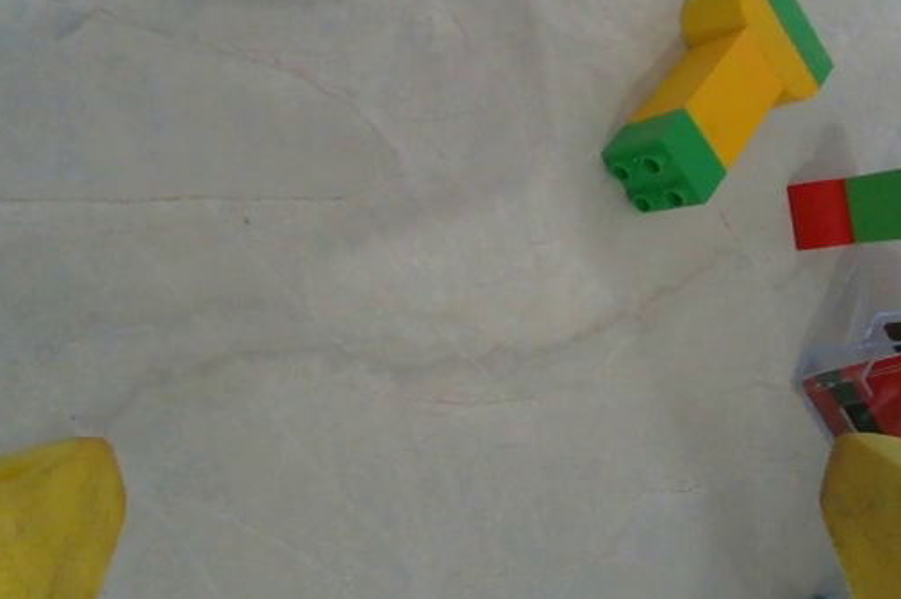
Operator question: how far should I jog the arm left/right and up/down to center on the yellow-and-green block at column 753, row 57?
Right: 11.8 cm and up: 0.3 cm
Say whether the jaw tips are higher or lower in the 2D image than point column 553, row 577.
Higher
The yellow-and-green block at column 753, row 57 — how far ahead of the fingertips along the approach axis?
21.5 cm
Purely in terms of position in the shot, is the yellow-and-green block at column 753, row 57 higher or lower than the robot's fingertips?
Higher
